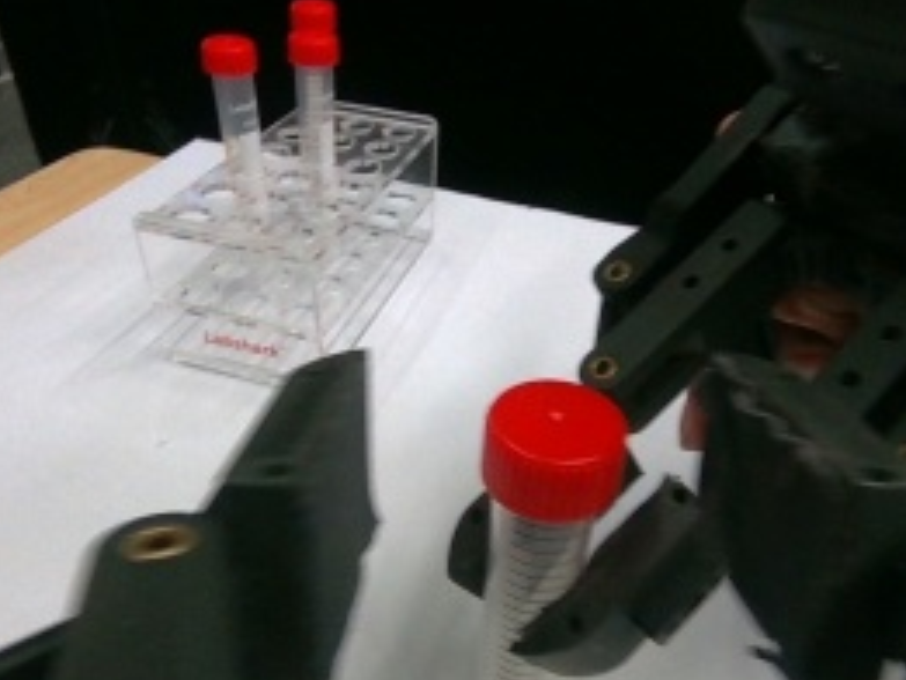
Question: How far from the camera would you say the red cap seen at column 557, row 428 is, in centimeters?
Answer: 11.0 centimeters.

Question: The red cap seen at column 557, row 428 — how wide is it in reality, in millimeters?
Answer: 20 millimeters.

